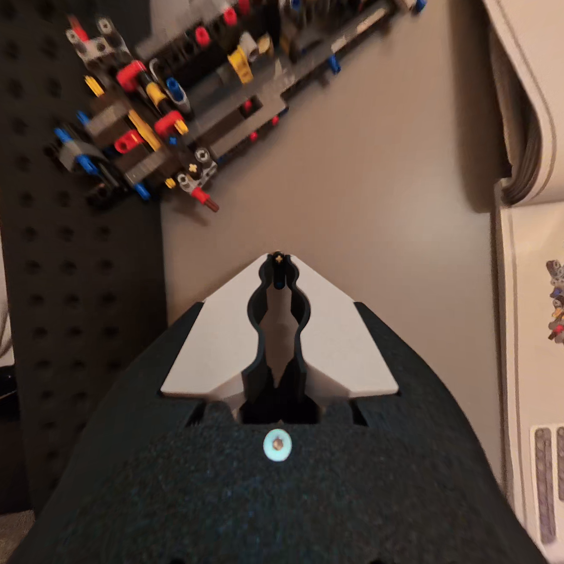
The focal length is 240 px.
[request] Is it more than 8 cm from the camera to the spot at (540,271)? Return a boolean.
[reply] true
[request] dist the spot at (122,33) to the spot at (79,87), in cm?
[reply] 4.1
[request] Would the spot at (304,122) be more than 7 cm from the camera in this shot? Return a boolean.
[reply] true
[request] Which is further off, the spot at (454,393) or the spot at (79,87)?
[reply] spot at (454,393)
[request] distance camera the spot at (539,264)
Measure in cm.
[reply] 15.1
